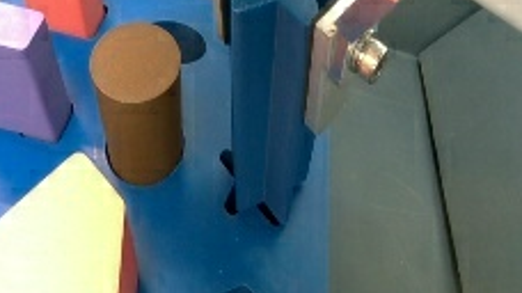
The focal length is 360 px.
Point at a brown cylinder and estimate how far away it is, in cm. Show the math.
Position in the image: (133, 67)
Endpoints: (100, 105), (180, 102)
Size in pixels = sqrt((180 - 100)^2 + (105 - 102)^2) = 80 px
Real size ≈ 3.6 cm
Distance = focal length * real size / size in pixels = 360 * 3.6 / 80 = 16.2 cm
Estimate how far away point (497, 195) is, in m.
0.25
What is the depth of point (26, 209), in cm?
12.3
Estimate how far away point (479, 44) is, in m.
0.31
